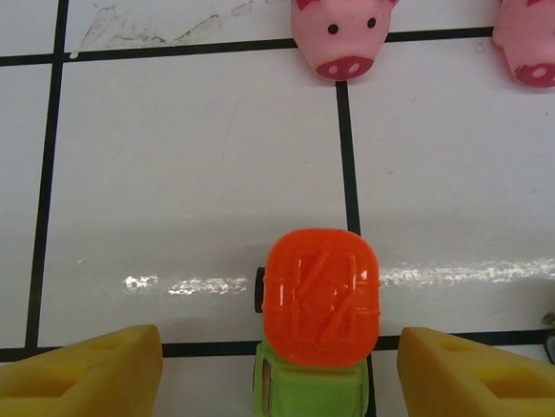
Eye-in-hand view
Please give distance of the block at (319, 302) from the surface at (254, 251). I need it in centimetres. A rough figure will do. Approximately 4 cm.
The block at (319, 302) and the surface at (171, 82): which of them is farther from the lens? The more distant is the surface at (171, 82).
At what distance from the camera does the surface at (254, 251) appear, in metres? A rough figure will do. I'd say 0.12 m.
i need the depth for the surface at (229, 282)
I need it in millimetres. I'd estimate 115 mm.
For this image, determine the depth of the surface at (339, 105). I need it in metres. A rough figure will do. About 0.13 m from the camera.
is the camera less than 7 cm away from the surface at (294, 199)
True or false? false
